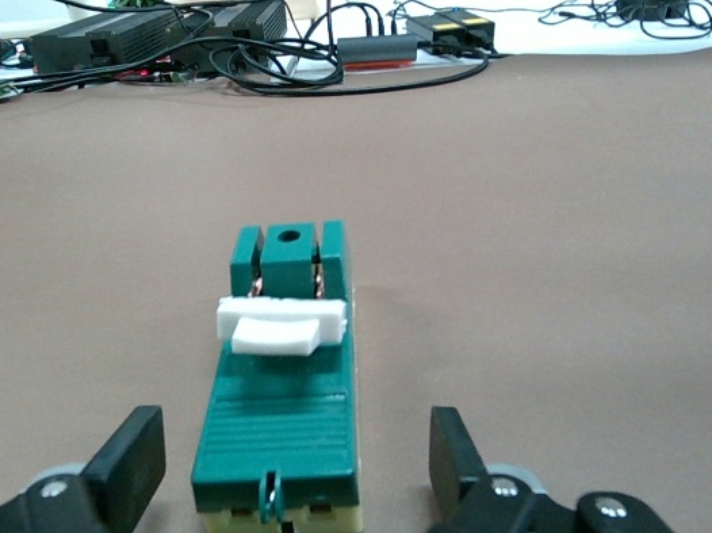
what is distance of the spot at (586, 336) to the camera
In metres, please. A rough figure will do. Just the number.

0.21

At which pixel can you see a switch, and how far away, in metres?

(282, 387), 0.16 metres

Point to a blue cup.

not in the image

